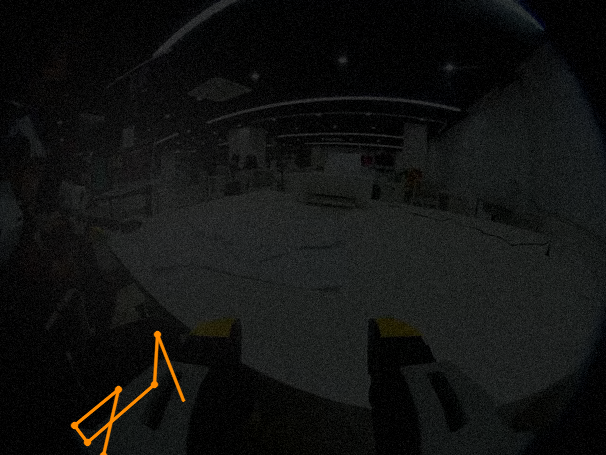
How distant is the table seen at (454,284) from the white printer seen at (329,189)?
Approx. 0.788 meters
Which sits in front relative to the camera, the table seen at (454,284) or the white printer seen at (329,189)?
The table
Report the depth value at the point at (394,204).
Approx. 1.057 meters
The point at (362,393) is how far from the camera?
Approx. 0.125 meters
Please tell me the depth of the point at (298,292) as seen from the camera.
Approx. 0.282 meters
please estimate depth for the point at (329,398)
Approx. 0.123 meters
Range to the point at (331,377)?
Approx. 0.145 meters
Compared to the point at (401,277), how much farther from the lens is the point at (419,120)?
Approx. 4.071 meters
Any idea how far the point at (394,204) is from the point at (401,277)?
Approx. 0.851 meters
